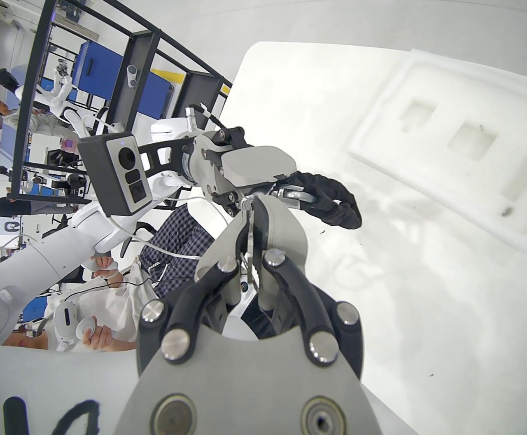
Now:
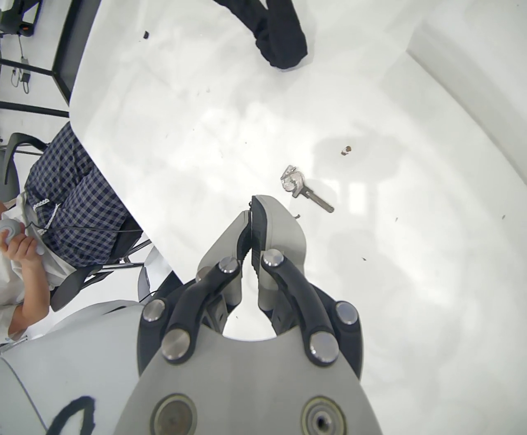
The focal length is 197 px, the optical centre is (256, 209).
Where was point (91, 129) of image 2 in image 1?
[203, 210]
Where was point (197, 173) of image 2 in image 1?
hidden
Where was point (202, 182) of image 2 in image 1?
hidden
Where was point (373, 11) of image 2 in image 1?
[334, 142]
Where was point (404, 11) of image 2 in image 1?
[346, 139]
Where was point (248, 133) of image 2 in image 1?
hidden
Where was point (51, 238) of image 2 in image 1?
[160, 289]
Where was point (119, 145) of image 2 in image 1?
[222, 216]
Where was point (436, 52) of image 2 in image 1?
[357, 154]
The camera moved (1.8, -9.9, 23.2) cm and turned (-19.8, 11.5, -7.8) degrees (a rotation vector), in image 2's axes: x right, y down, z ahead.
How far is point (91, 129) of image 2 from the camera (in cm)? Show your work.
Same point in image 1: (203, 210)
Lens distortion: too large to triangulate
Estimated depth ≈ 35.9 cm
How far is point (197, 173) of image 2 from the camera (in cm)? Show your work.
Same point in image 1: hidden, so can't triangulate
Estimated depth ≈ 26.4 cm
